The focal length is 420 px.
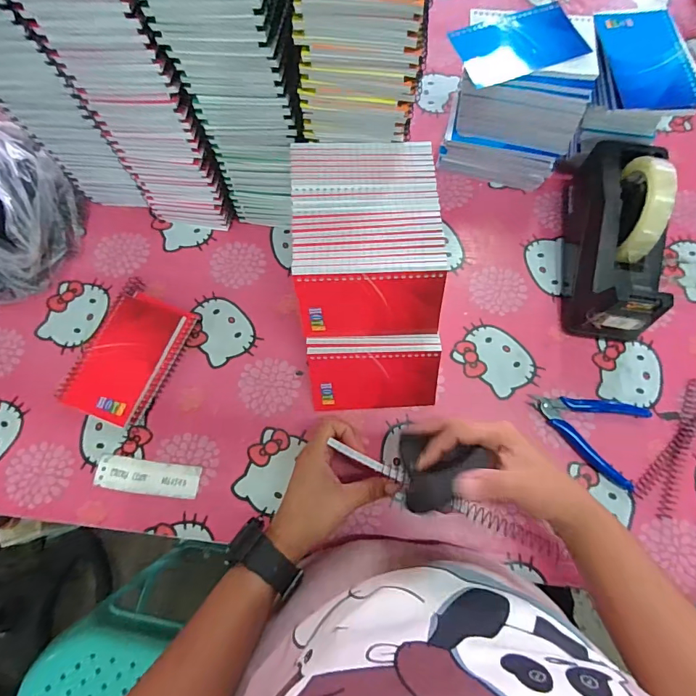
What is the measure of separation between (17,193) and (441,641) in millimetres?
590

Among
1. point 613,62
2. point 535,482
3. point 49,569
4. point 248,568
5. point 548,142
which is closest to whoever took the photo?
point 535,482

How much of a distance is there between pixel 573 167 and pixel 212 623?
0.615 m

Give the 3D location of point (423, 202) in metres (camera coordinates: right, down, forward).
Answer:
(0.068, -0.132, 0.363)

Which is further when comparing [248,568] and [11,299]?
[11,299]

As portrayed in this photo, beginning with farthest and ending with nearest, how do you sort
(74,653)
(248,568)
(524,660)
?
(74,653), (248,568), (524,660)

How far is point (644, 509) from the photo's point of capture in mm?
418

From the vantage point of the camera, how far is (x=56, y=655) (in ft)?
2.089

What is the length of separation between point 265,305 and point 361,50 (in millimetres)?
285

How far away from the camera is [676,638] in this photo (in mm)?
283

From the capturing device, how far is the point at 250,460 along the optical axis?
1.475 feet

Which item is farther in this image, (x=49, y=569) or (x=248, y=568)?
(x=49, y=569)

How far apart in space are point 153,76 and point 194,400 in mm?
314

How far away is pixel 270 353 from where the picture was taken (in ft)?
1.587

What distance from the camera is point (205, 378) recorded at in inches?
18.80

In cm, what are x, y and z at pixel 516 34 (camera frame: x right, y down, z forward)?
(18.0, -33.6, 41.4)

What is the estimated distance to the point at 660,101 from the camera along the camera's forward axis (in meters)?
0.395

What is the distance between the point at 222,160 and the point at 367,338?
0.788 ft

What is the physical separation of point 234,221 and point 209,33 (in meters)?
0.243

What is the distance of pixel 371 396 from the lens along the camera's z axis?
0.442 metres

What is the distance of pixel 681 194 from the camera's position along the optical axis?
0.528 m

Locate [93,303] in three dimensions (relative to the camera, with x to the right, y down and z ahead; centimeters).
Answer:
(-30.2, -5.6, 50.6)

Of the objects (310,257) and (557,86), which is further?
(557,86)
